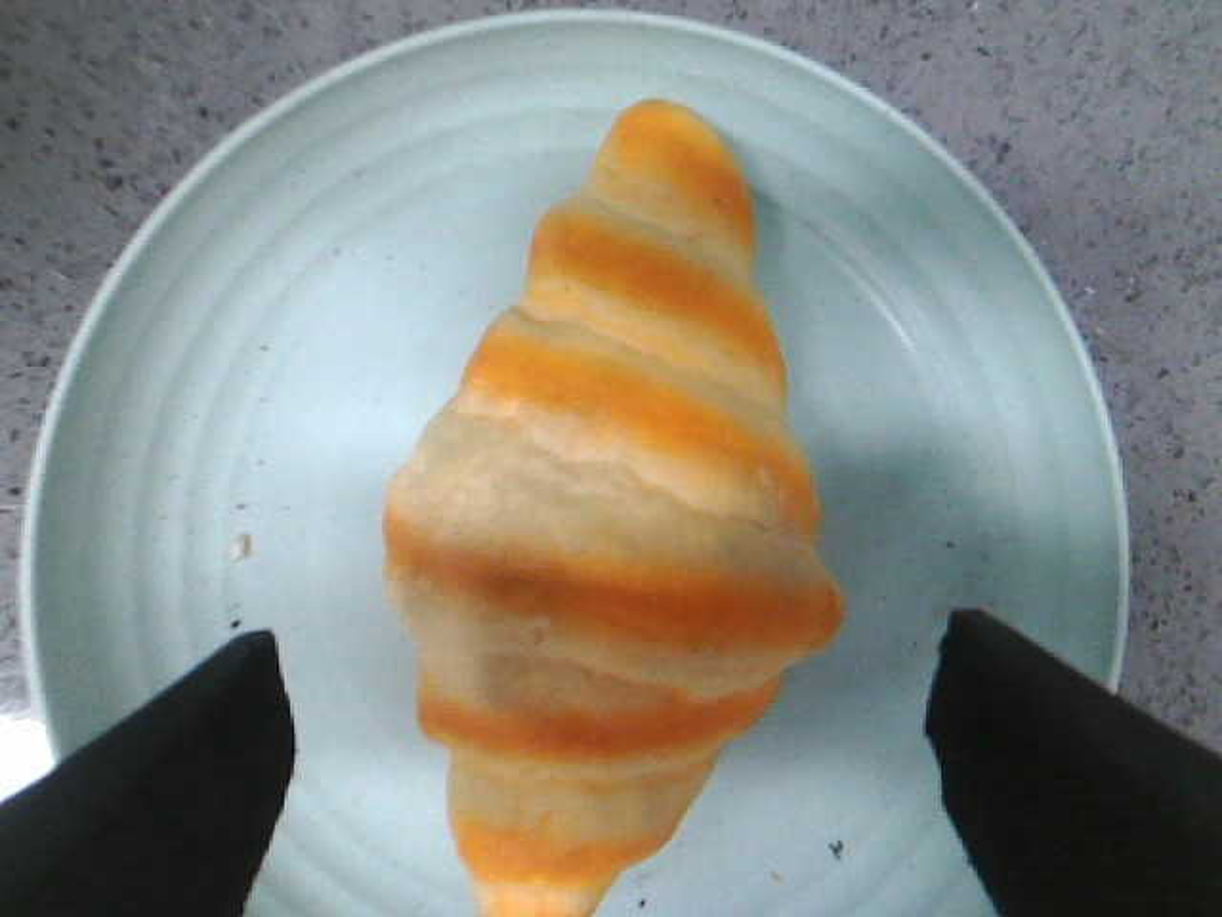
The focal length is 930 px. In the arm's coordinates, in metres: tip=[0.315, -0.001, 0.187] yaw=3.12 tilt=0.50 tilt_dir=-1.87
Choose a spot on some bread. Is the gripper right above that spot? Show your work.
Bread: pixel (608, 581)
Where the gripper would land: (592, 663)
Gap right in the image ≈ 0.003 m
Gap up in the image ≈ 0.013 m
Image right, in the arm's axes = (cos(yaw), sin(yaw)) = (cos(3.12), sin(3.12)) = (-1.000, 0.022)
Image up, in the arm's axes = (-sin(yaw), cos(yaw)) = (-0.022, -1.000)
Move = gap right * image right + gap up * image up = 0.003 * (-1.000, 0.022) + 0.013 * (-0.022, -1.000) = (-0.003, -0.013) m
Target = tip + move = (0.315, -0.001) + (-0.003, -0.013) = (0.312, -0.014) m
Length of the move = sqrt((-0.003)^2 + (-0.013)^2) = 0.013 m
Lined up (within 0.02 m)? 0.013 < 0.02, so yes
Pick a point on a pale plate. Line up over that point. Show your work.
Pale plate: pixel (291, 316)
Where the gripper would land: (592, 663)
Gap right in the image ≈ -0.054 m
Gap up in the image ≈ 0.066 m
Image right, in the arm's axes = (cos(yaw), sin(yaw)) = (cos(3.12), sin(3.12)) = (-1.000, 0.022)
Image up, in the arm's axes = (-sin(yaw), cos(yaw)) = (-0.022, -1.000)
Move = gap right * image right + gap up * image up = -0.054 * (-1.000, 0.022) + 0.066 * (-0.022, -1.000) = (0.053, -0.067) m
Target = tip + move = (0.315, -0.001) + (0.053, -0.067) = (0.368, -0.068) m
Length of the move = sqrt(0.053^2 + (-0.067)^2) = 0.085 m
Lined up already (within 0.02 m)? 0.085 >= 0.02, so no
